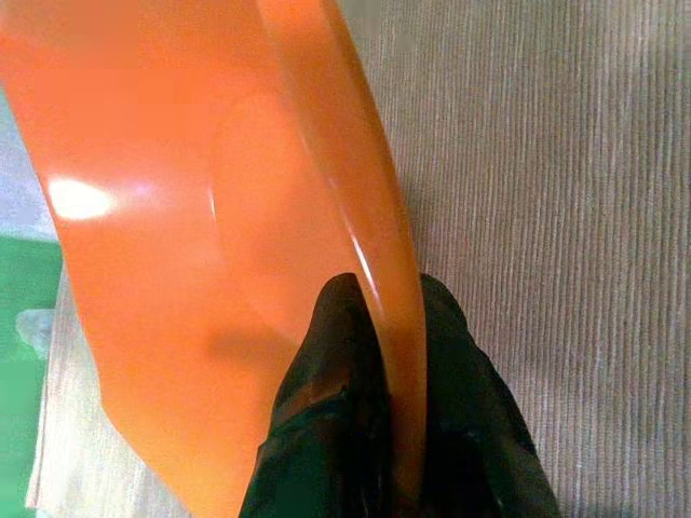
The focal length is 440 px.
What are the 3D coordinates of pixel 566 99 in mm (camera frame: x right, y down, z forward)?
(59, -41, 115)

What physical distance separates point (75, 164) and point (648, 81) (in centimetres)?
20.6

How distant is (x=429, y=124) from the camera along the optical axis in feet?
0.473

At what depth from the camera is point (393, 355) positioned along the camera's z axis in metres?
0.061

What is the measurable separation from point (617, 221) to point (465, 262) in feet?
0.134

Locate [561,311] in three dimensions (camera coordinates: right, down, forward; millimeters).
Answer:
(55, 14, 111)

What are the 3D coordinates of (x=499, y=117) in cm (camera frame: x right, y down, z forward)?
(4.5, -4.1, 12.8)

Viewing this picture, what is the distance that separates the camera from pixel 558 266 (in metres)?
0.113

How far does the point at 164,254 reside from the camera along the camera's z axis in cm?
19.3

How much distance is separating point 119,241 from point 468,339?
17.6 centimetres

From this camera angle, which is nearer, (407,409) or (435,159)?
(407,409)

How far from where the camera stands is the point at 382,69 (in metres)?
0.159

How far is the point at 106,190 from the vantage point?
0.189 meters

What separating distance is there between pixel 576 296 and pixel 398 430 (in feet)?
0.230

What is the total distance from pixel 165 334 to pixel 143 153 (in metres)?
0.079

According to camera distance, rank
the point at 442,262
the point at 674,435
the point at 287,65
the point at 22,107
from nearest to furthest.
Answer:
the point at 287,65 → the point at 674,435 → the point at 442,262 → the point at 22,107

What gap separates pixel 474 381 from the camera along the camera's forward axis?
6.1 centimetres

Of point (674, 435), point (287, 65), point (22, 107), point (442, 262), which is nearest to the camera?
point (287, 65)

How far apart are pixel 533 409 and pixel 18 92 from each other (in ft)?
0.699

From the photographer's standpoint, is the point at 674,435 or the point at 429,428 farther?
the point at 674,435

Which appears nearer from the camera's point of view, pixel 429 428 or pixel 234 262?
pixel 429 428

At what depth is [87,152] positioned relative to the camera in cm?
18.3

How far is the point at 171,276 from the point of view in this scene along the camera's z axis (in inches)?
7.66
